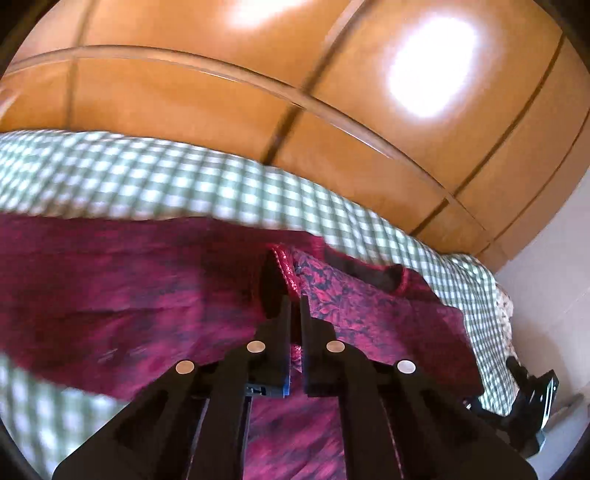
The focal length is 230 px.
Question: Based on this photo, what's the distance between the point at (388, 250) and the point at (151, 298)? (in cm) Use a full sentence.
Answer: The actual distance between the point at (388, 250) and the point at (151, 298) is close to 33.6cm.

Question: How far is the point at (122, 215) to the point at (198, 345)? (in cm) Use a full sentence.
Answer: The distance of the point at (122, 215) from the point at (198, 345) is about 14.9cm.

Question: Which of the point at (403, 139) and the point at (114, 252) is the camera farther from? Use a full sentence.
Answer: Comparing how far the point at (403, 139) and the point at (114, 252) are from the camera, the farther is the point at (403, 139).

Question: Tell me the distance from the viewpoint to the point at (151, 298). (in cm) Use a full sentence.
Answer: Relative to the camera, the point at (151, 298) sits at a depth of 13.6cm.

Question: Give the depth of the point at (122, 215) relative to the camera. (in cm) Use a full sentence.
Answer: From the viewpoint of this photo, the point at (122, 215) is 17.7cm away.

